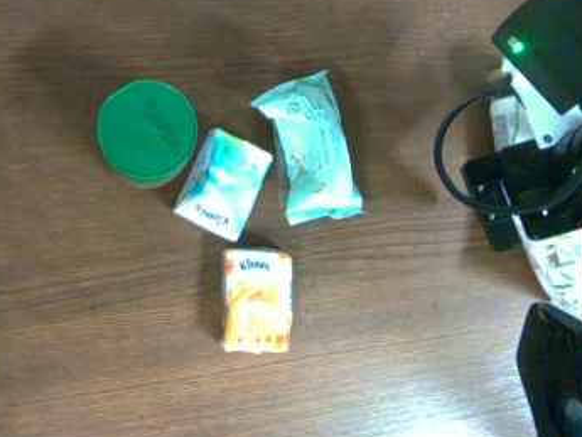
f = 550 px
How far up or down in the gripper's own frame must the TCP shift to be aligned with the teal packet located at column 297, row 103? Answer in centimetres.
8.6 centimetres down
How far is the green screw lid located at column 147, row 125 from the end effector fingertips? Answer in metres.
0.279 metres
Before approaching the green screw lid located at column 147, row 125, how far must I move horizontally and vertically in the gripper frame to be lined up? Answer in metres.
0.070 metres left, 0.076 metres down
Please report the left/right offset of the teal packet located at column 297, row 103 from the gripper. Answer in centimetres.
3.4 centimetres right
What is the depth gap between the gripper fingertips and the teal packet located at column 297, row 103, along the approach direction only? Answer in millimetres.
326 millimetres
